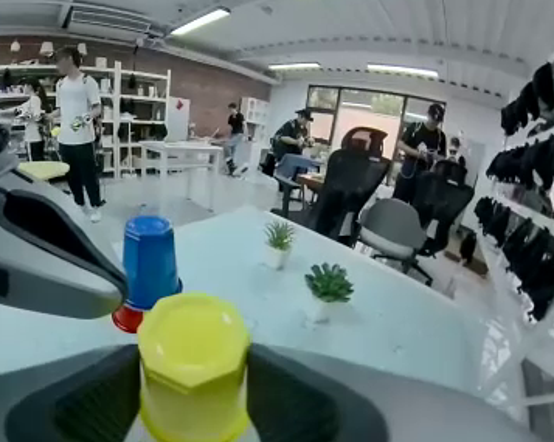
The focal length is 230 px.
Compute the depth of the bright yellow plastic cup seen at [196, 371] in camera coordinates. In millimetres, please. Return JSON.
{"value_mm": 73}
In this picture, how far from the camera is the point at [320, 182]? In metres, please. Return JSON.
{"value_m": 2.418}
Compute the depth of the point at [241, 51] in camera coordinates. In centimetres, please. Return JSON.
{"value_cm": 465.1}
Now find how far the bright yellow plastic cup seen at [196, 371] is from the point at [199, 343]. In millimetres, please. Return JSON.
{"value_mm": 12}
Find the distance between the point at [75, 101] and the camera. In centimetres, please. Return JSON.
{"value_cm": 140.5}
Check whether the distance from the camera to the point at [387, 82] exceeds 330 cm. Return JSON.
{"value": true}
